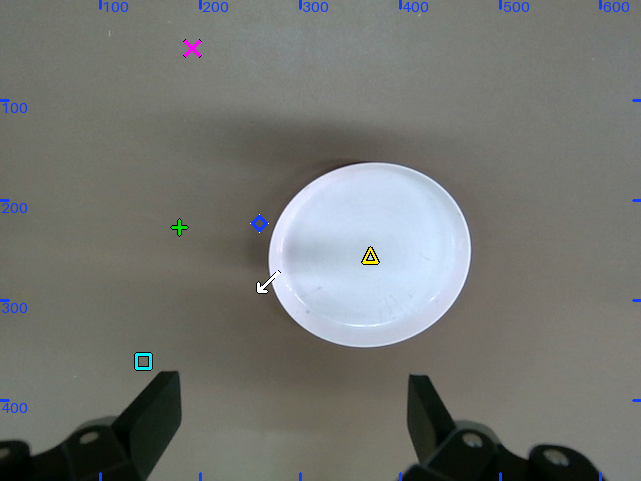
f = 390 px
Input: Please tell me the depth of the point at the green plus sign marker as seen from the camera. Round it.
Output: 36 cm
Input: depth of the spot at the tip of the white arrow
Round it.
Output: 38 cm
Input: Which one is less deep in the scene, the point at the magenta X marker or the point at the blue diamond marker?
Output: the point at the magenta X marker
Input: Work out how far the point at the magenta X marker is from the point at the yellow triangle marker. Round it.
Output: 23 cm
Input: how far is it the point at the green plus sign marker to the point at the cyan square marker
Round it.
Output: 16 cm
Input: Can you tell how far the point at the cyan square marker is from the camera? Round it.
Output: 41 cm
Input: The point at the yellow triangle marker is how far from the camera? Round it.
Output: 37 cm
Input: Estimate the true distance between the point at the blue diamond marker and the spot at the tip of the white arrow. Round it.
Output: 7 cm
